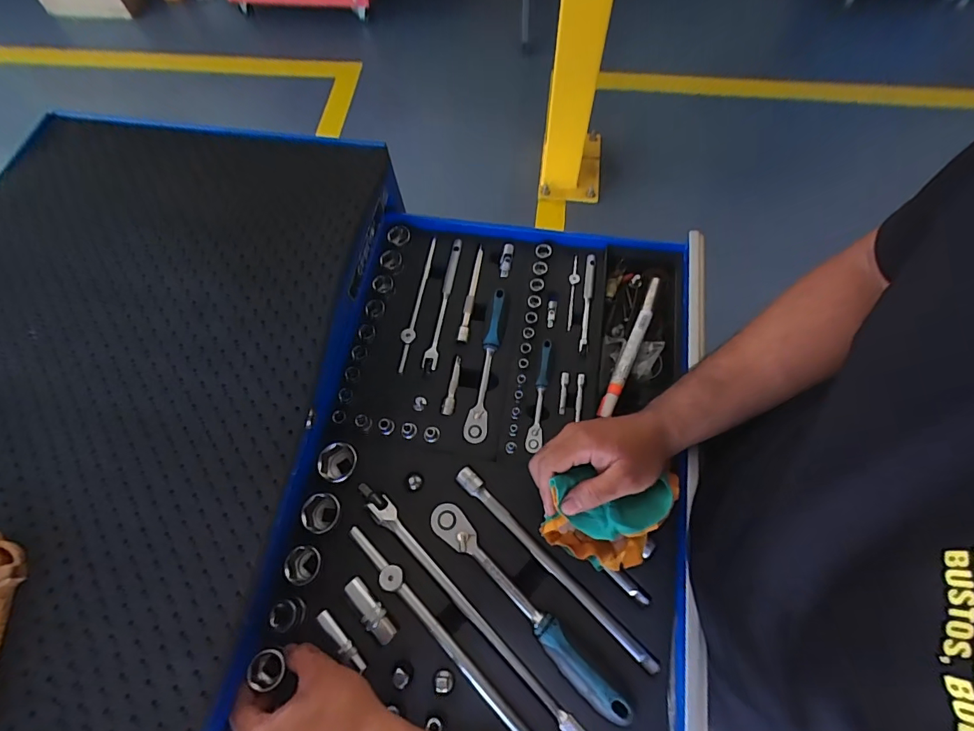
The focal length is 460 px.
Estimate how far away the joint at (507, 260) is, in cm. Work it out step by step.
Opposite edges: (509, 243), (502, 278)
Actual span ≈ 4.5 cm
Apparent span = √((509 − 502)² + (278 − 243)²) = 36 px
Depth = focal length × actual span ÷ apparent span = 460 × 4.5 ÷ 36 = 57.5 cm
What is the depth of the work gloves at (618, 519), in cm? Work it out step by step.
Opposite edges: (546, 518), (667, 518)
Actual span ≈ 11.1 cm
Apparent span = 667 − 546 = 121 px
Depth = focal length × actual span ÷ apparent span = 460 × 11.1 ÷ 121 = 42.2 cm
